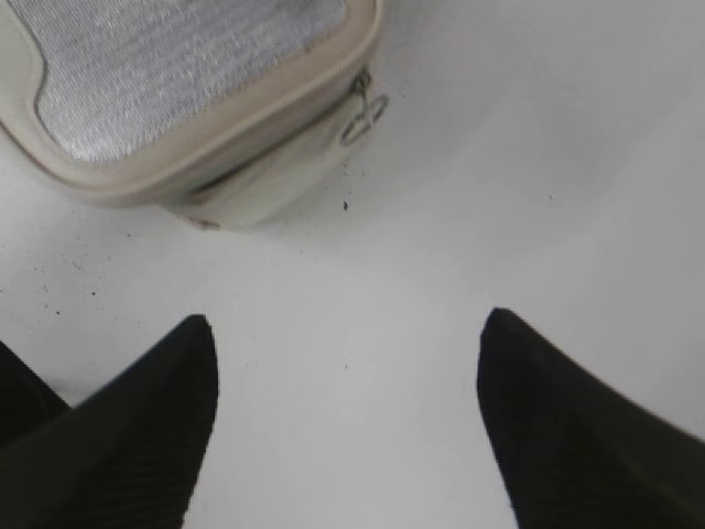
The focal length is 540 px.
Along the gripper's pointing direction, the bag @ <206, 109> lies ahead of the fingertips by 4.1 in.
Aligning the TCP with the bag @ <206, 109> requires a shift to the left.
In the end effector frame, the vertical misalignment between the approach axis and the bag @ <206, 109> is 1.4 in up.
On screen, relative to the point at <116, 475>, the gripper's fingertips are higher.
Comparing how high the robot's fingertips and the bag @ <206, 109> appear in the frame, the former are lower.
